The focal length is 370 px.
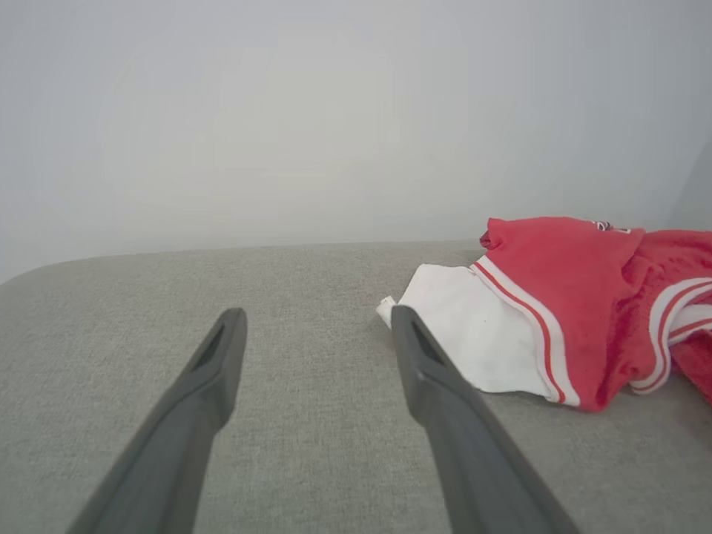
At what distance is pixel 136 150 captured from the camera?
1.452ft

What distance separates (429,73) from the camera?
47.5 centimetres

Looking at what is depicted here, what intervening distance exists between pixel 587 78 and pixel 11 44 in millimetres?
728

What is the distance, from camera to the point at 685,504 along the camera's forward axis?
0.597 ft

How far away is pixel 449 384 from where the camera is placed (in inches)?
3.04

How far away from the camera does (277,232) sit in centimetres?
53.8

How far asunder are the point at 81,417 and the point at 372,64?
468 millimetres

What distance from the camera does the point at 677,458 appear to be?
7.89 inches

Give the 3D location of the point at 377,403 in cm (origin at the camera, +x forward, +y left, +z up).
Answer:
(22.4, -1.2, -8.2)

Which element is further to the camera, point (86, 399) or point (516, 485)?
point (86, 399)

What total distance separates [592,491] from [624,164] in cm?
59.0

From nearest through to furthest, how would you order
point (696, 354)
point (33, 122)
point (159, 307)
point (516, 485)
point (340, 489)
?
point (516, 485)
point (340, 489)
point (696, 354)
point (159, 307)
point (33, 122)

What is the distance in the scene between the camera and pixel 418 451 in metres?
0.20

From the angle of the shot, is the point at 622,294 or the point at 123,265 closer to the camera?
the point at 622,294

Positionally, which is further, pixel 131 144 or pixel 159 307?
pixel 131 144

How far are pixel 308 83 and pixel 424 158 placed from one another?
19.3cm

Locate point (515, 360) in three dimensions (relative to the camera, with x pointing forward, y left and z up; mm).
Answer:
(251, -104, -61)

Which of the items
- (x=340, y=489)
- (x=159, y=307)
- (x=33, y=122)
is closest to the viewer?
(x=340, y=489)

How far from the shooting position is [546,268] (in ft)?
0.94

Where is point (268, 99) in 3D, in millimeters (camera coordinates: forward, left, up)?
(448, 111, 212)

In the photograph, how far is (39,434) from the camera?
206mm

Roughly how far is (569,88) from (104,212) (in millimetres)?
675

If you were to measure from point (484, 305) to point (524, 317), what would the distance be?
29mm
